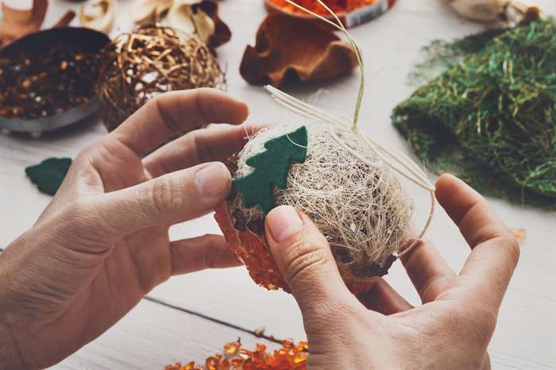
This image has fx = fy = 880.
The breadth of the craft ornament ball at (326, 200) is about 7 cm.
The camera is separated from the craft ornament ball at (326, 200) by 36 cm.
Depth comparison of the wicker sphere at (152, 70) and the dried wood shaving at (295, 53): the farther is the dried wood shaving.
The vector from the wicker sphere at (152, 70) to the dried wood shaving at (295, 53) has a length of 13 cm.
